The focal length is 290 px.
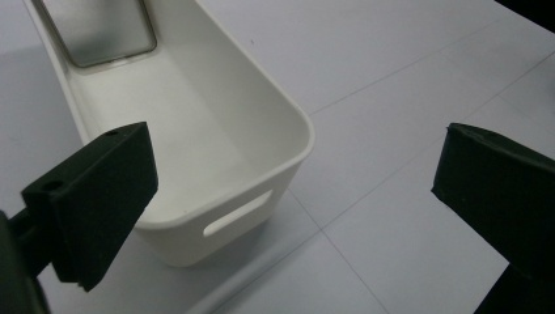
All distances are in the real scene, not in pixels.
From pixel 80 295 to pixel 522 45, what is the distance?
613 millimetres

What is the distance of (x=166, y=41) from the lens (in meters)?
0.275

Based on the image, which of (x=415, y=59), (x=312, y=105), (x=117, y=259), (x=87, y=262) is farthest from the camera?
(x=415, y=59)

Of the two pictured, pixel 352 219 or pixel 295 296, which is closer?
pixel 295 296

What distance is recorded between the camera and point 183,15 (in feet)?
0.708

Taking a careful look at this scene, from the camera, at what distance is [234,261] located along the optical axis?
192 mm

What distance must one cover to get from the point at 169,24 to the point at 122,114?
90mm

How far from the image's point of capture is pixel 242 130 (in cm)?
21.2

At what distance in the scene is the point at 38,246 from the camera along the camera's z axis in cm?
5.6

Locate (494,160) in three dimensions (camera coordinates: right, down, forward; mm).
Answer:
(55, 1, 71)

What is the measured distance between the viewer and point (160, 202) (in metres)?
0.205

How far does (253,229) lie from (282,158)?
0.062 meters

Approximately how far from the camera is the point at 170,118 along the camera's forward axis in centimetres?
24.7

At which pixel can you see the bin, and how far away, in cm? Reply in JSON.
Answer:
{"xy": [195, 131], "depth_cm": 24.3}

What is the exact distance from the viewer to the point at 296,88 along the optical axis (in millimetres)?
297

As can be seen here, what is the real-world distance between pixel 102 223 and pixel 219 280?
0.438ft

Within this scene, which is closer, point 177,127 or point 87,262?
point 87,262

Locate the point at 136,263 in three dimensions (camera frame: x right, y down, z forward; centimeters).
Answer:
(-9.0, 6.8, 18.1)
